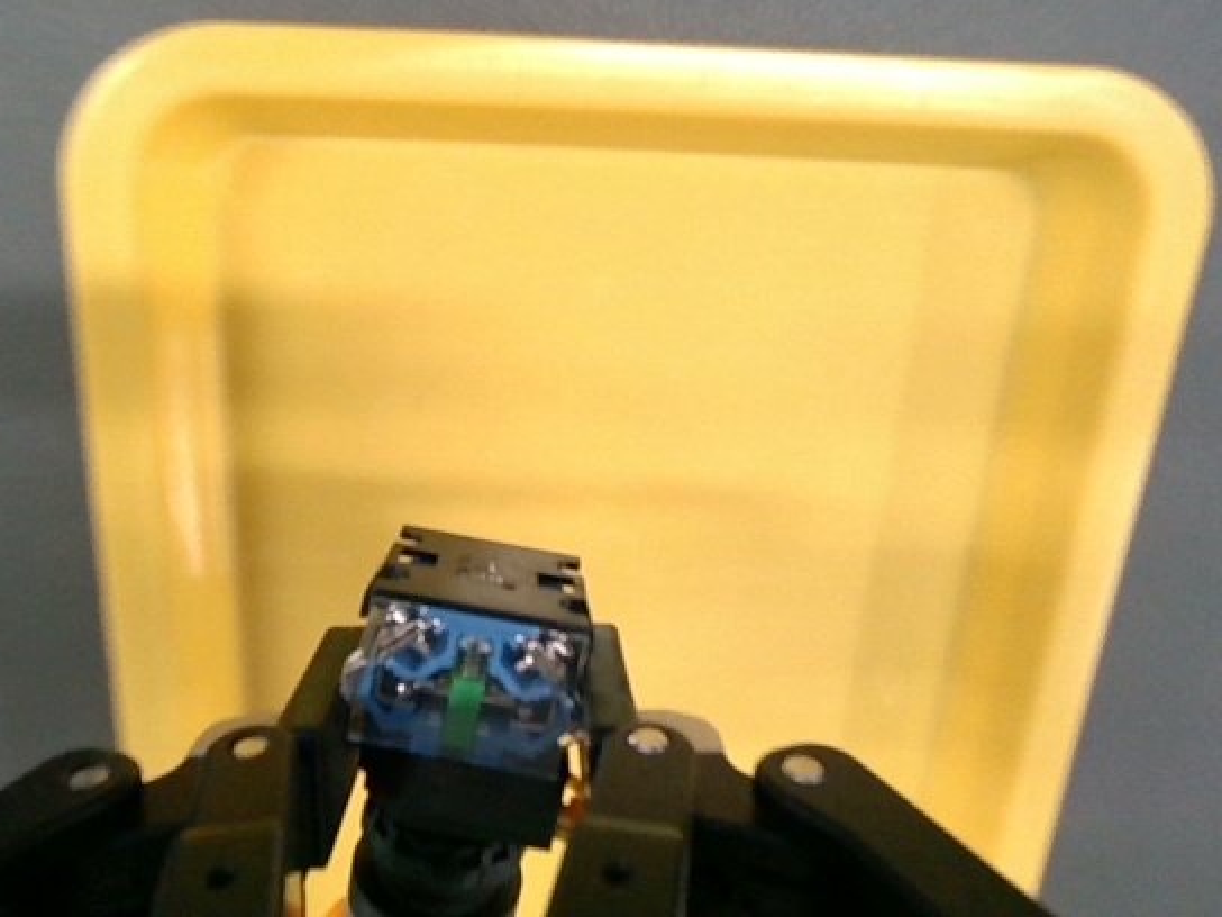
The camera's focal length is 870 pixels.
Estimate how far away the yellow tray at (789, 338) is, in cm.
21.7
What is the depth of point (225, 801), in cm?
10.6
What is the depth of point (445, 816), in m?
0.125
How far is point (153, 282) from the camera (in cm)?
20.2
